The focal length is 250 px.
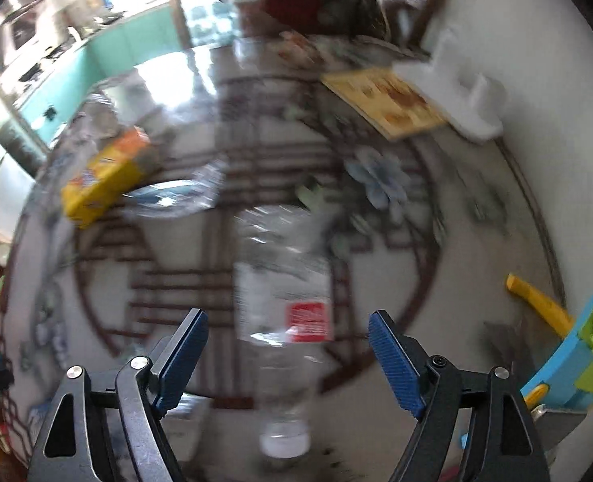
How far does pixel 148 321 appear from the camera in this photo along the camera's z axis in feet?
0.604

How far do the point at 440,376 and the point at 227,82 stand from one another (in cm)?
43.1

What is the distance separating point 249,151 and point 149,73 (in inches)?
15.66

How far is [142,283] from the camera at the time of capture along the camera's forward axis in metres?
0.198

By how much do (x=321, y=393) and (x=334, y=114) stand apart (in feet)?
1.013

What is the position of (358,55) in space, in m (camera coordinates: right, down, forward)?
(0.127, -0.366, 0.375)

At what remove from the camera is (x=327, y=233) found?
0.719 feet

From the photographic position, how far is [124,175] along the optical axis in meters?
0.222

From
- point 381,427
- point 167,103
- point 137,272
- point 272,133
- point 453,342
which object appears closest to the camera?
point 381,427

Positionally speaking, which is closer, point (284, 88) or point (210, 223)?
point (210, 223)

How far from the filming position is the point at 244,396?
0.534 feet

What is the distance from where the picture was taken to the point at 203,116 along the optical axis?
0.954 feet

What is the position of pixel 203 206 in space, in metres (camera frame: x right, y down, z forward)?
(-0.084, -0.032, 0.211)

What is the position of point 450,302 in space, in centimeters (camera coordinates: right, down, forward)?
(14.3, 5.6, 19.1)

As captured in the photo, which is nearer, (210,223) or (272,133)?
(210,223)

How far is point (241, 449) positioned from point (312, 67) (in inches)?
19.71

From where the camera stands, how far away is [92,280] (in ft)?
0.645

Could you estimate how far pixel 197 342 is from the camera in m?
0.093

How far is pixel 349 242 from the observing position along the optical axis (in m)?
0.215

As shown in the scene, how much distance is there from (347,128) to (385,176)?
8.2 cm

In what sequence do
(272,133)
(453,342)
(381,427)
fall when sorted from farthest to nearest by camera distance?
(272,133)
(453,342)
(381,427)

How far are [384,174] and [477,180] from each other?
0.140 metres
